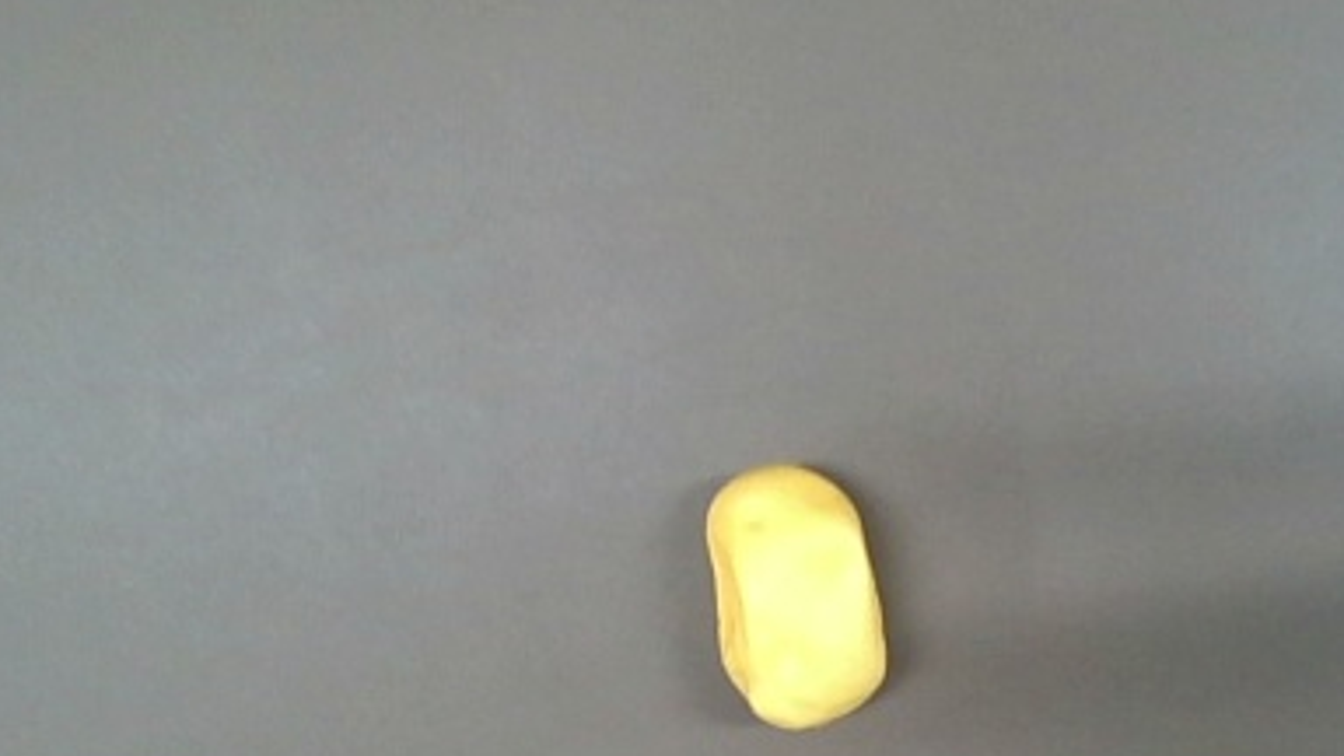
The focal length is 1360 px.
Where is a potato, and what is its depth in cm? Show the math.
Pixel: (792, 596)
Edge pixels: (777, 463), (815, 726)
Apparent size = √((815 - 777)² + (726 - 463)²) = 266 px
Physical size ≈ 8.7 cm
Depth = focal length × physical size / apparent size = 1360 × 8.7 / 266 = 44.5 cm
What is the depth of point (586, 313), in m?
0.489
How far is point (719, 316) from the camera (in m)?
0.488
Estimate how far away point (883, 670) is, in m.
0.445
